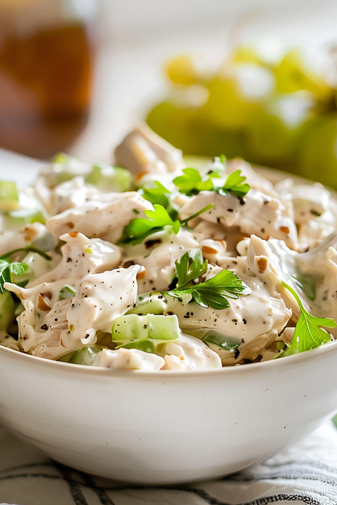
Prompt: Which one's longer overall, the diced celery seen at <145, 328> or the chunk of cooked chicken seen at <73, 312>?
Response: The chunk of cooked chicken

Prompt: How wide do my fingers need to spread to hold the chunk of cooked chicken seen at <73, 312>, in mm?
Response: 26 mm

Prompt: Please tell me how long the chopped green herb seen at <153, 224> is. In mm, please.
Response: 38 mm

Prompt: How long does the shredded chicken piece seen at <246, 214> measure from end to end, in mm?
Response: 47 mm

